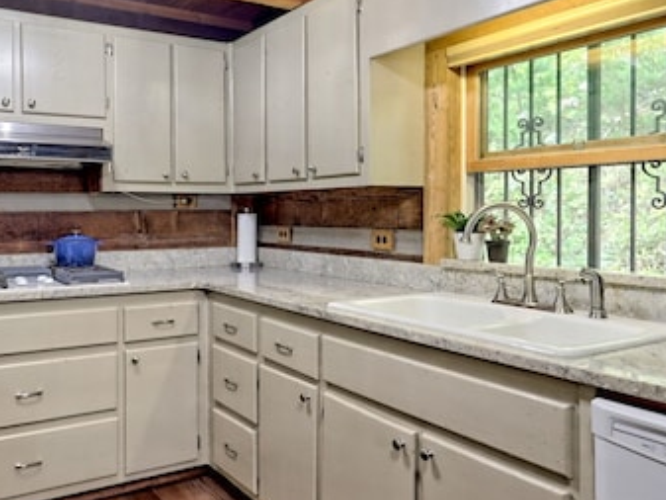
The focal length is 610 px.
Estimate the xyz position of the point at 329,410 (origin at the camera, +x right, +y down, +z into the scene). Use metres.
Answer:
(-0.03, 0.53, 2.06)

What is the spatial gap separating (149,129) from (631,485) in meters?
2.50

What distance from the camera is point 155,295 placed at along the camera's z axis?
8.63 ft

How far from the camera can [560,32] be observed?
2.15 metres

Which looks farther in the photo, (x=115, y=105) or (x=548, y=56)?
(x=115, y=105)

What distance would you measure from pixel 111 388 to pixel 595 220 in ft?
6.45

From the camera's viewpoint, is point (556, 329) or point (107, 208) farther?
point (107, 208)

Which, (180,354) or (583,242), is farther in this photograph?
(180,354)

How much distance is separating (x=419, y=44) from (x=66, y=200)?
191 centimetres

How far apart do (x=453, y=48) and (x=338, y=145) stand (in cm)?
59

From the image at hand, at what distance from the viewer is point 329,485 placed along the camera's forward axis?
81.7 inches

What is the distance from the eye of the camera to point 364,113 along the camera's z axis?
247cm

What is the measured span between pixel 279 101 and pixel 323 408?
150cm

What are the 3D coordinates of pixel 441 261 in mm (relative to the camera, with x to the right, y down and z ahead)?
(421, 43, 2560)

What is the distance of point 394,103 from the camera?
8.23ft

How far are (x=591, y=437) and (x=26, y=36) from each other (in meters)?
2.66

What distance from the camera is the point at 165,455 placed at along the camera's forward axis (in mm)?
2678

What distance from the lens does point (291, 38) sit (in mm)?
2813

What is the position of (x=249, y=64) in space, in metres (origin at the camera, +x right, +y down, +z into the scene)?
(-0.44, -0.97, 3.09)

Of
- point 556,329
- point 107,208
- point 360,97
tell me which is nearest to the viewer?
point 556,329

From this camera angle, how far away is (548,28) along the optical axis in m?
2.17

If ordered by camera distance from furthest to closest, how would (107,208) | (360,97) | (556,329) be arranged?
(107,208) > (360,97) > (556,329)

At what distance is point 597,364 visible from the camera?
4.60ft
